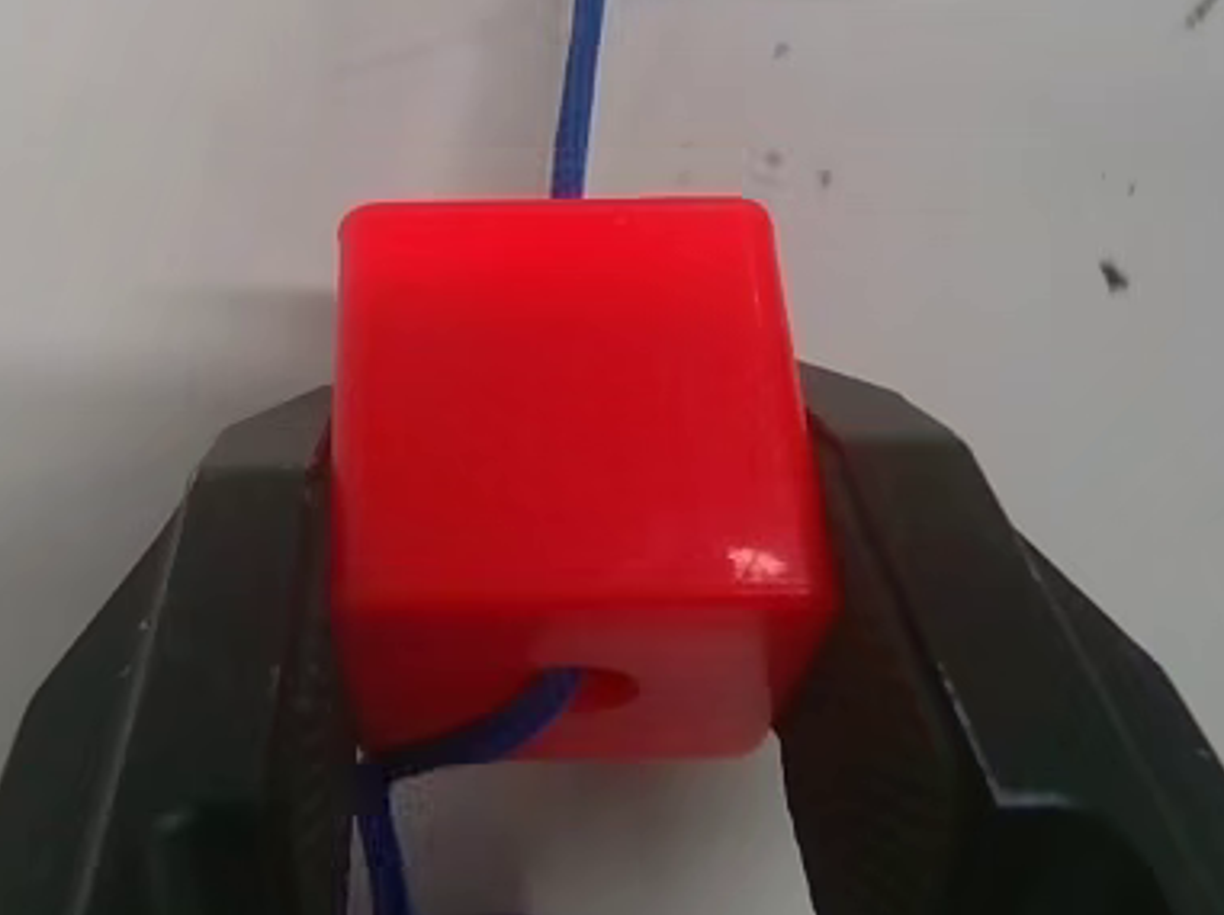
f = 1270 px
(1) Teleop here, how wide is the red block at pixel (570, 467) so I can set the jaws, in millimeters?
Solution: About 29 millimeters
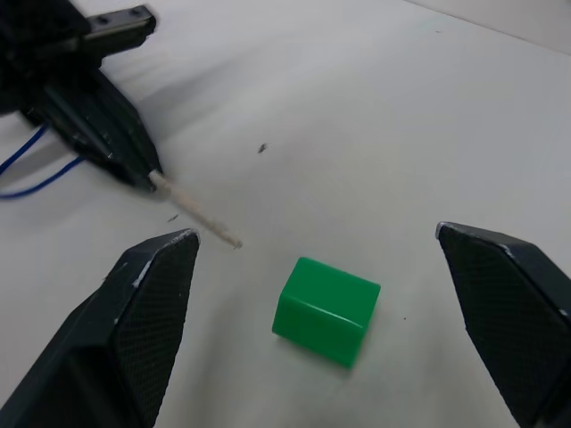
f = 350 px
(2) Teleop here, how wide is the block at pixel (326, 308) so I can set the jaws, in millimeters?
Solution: About 29 millimeters
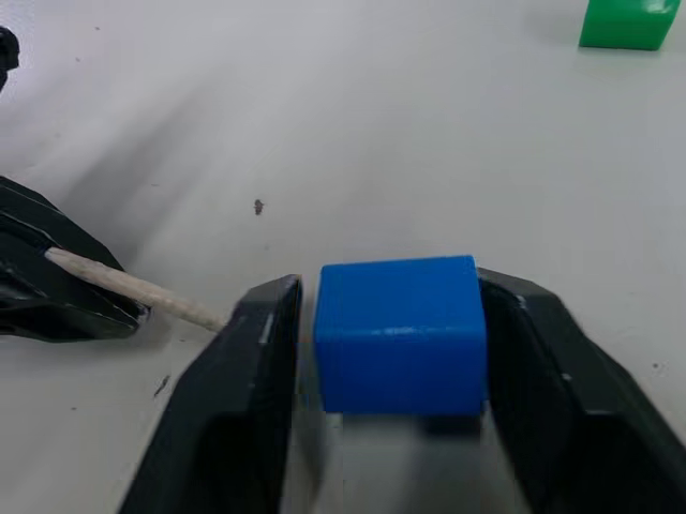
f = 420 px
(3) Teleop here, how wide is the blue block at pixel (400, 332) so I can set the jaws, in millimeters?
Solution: About 31 millimeters
